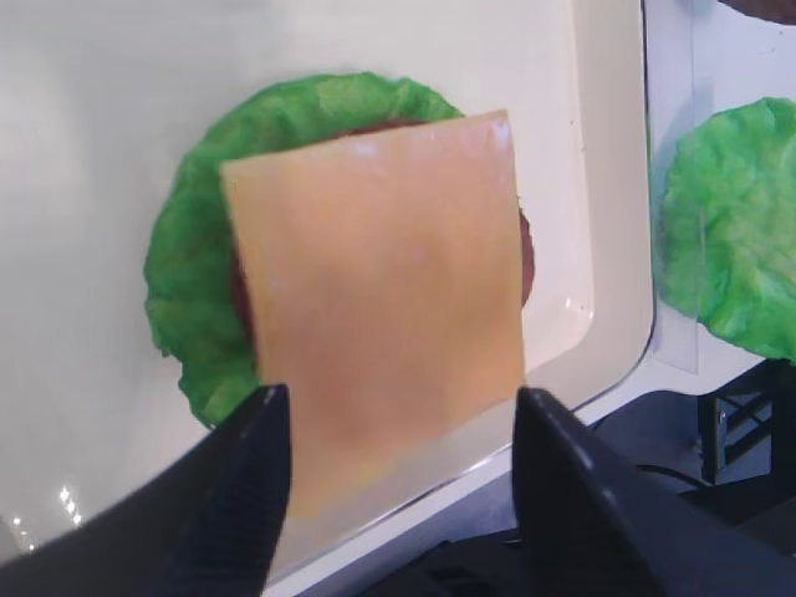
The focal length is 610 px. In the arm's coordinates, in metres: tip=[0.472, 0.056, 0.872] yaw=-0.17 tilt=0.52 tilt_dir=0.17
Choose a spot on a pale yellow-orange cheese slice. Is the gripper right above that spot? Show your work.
Pale yellow-orange cheese slice: pixel (379, 236)
Spot straight below the gripper: (331, 354)
Gap right in the image ≈ 0.014 m
Gap up in the image ≈ 0.029 m
Image right, in the arm's axes = (cos(yaw), sin(yaw)) = (cos(-0.17), sin(-0.17)) = (0.986, -0.169)
Image up, in the arm's axes = (-sin(yaw), cos(yaw)) = (0.169, 0.986)
Move = gap right × image right + gap up × image up = 0.014 × (0.986, -0.169) + 0.029 × (0.169, 0.986) = (0.019, 0.026) m
Goal = tip + move = (0.472, 0.056) + (0.019, 0.026) = (0.491, 0.082) m
Distance to move = √(0.019² + 0.026²) = 0.032 m
Lined up (within 0.02 m)? 0.032 ≥ 0.02, so no
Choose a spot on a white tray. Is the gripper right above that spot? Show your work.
White tray: pixel (115, 86)
Spot straight below the gripper: (331, 354)
Gap right in the image ≈ -0.040 m
Gap up in the image ≈ 0.066 m
Image right, in the arm's axes = (cos(yaw), sin(yaw)) = (cos(-0.17), sin(-0.17)) = (0.986, -0.169)
Image up, in the arm's axes = (-sin(yaw), cos(yaw)) = (0.169, 0.986)
Move = gap right × image right + gap up × image up = -0.040 × (0.986, -0.169) + 0.066 × (0.169, 0.986) = (-0.028, 0.072) m
Goal = tip + move = (0.472, 0.056) + (-0.028, 0.072) = (0.444, 0.128) m
Distance to move = √((-0.028)² + 0.072²) = 0.077 m
Lined up (within 0.02 m)? 0.077 ≥ 0.02, so no
